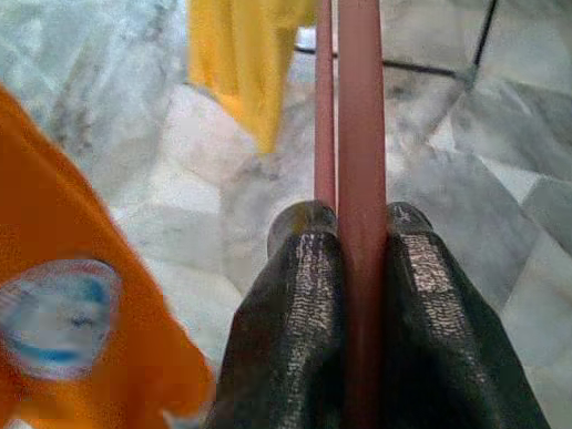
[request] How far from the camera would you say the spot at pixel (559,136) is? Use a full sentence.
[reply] From the viewpoint of this photo, the spot at pixel (559,136) is 1004 mm away.
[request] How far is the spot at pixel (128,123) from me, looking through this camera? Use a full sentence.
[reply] The spot at pixel (128,123) appears at a camera distance of 1108 mm.
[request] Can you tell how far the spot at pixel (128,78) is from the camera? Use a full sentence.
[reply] The z-distance from the camera to the spot at pixel (128,78) is 1201 mm.
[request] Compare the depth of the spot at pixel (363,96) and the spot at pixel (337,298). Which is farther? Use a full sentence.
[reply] Measured from the camera, the farther of the spot at pixel (363,96) and the spot at pixel (337,298) is the spot at pixel (363,96).
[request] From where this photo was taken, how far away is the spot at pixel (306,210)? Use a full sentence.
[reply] In camera coordinates, the spot at pixel (306,210) has a depth of 85 mm.
